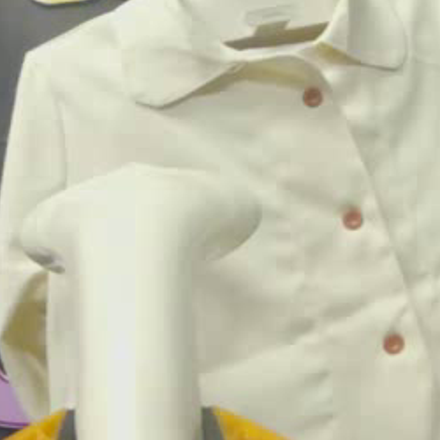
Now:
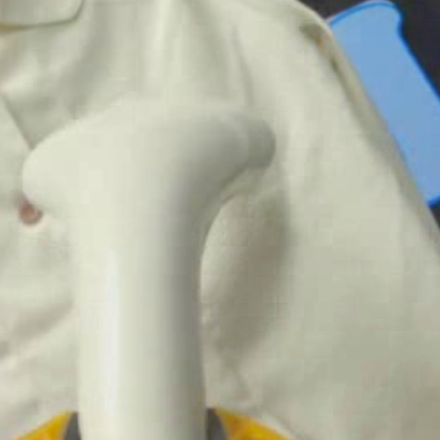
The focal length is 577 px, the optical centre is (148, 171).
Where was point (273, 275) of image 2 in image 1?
out of view
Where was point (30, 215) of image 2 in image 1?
[353, 223]
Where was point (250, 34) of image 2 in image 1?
out of view
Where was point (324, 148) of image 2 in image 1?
out of view
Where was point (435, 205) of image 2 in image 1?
out of view
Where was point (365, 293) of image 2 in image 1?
out of view
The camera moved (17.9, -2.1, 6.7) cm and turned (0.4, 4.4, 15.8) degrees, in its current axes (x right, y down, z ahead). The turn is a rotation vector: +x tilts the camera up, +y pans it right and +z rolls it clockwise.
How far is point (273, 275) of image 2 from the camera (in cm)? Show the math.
In image 1: out of view, so can't triangulate
Depth ≈ 30.1 cm
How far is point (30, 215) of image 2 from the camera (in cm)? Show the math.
In image 1: (353, 223)
Lens distortion: too large to triangulate
Depth ≈ 31.0 cm
